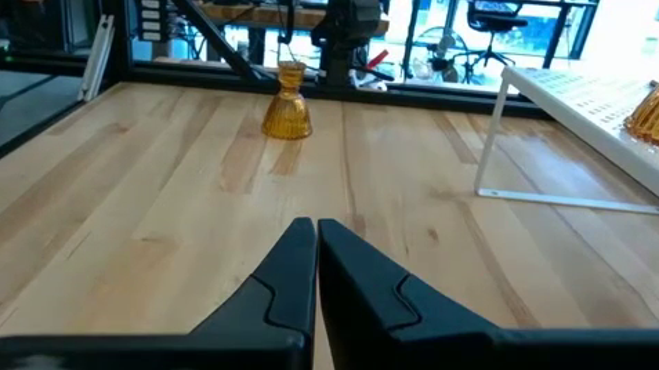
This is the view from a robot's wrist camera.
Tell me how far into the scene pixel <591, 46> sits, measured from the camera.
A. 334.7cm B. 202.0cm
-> A
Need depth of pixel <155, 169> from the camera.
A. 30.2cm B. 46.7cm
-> B
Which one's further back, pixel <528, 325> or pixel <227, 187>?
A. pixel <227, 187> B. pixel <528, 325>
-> A
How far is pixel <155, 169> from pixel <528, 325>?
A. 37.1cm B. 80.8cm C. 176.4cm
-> A
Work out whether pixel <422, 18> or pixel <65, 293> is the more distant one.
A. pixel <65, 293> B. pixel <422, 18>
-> B
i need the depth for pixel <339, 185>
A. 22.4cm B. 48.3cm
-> B
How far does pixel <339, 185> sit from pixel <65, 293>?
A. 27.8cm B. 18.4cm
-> A
